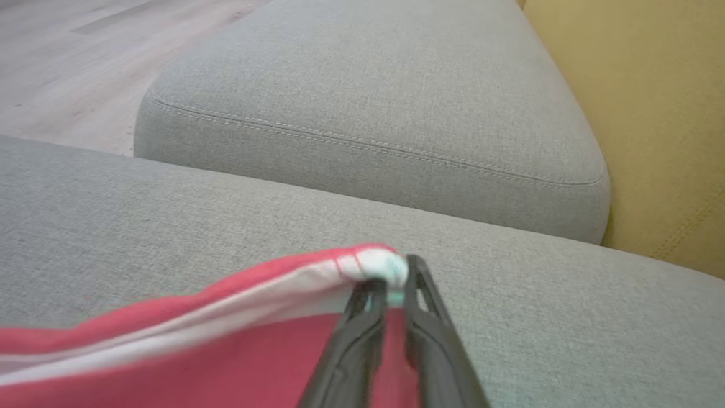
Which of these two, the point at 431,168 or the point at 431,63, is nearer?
the point at 431,168

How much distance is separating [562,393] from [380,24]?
55.3 centimetres

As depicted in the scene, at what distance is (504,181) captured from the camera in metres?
0.360

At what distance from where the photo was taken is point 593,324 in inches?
6.65

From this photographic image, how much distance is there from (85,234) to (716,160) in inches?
18.94

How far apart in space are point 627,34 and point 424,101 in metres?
0.331

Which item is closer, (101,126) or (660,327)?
(660,327)

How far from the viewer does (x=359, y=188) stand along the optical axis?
36.6cm

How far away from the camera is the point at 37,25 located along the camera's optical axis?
1.457 metres

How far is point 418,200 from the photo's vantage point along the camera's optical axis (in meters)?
0.361

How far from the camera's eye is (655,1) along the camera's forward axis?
16.98 inches

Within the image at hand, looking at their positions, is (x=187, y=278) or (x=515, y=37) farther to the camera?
(x=515, y=37)

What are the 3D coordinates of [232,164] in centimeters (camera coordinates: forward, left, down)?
(38.3, 13.3, -4.0)

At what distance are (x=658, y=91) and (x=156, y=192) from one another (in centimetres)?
50.3

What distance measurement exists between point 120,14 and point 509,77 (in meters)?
1.763

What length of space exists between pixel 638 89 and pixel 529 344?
42.7 centimetres

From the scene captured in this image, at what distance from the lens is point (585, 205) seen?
1.216ft

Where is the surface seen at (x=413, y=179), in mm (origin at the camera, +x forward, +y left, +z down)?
(363, -53, -25)

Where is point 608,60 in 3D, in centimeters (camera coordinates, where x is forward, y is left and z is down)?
(51.5, -36.5, -21.4)

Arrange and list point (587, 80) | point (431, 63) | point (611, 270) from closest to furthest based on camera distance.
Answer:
point (611, 270), point (431, 63), point (587, 80)

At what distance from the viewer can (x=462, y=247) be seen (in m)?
0.210

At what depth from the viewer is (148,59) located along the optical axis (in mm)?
1292

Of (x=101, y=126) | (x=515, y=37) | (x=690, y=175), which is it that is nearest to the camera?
(x=690, y=175)
